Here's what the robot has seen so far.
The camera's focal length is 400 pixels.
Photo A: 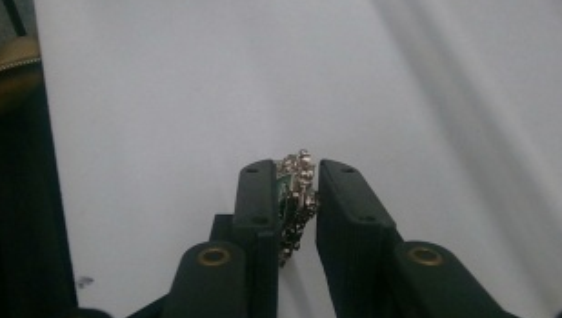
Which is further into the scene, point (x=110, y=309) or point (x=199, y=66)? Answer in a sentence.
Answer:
Given point (x=110, y=309) and point (x=199, y=66), the farther one from the lens is point (x=199, y=66).
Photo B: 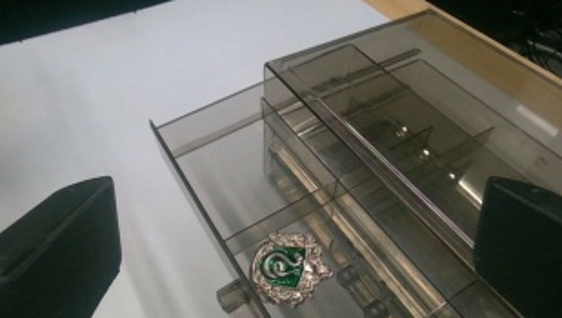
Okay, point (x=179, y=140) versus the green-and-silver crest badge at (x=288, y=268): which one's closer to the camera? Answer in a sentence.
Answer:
Out of point (x=179, y=140) and the green-and-silver crest badge at (x=288, y=268), closest to the camera is the green-and-silver crest badge at (x=288, y=268).
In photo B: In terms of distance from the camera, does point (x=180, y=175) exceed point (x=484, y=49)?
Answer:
No.
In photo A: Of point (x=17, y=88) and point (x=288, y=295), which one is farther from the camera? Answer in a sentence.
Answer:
Depth comparison of point (x=288, y=295) and point (x=17, y=88): the farther is point (x=17, y=88).
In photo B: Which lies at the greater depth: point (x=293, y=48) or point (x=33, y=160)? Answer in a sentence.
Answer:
Checking point (x=293, y=48) against point (x=33, y=160), the farther from the camera turns out to be point (x=293, y=48).
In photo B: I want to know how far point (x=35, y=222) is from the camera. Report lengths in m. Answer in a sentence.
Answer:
The depth of point (x=35, y=222) is 0.067 metres.
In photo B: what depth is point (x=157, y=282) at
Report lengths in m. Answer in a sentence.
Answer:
Along the camera's viewing axis, point (x=157, y=282) is 0.247 metres out.
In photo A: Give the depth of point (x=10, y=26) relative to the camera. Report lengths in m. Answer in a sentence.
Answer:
Point (x=10, y=26) sits 0.995 metres from the camera.
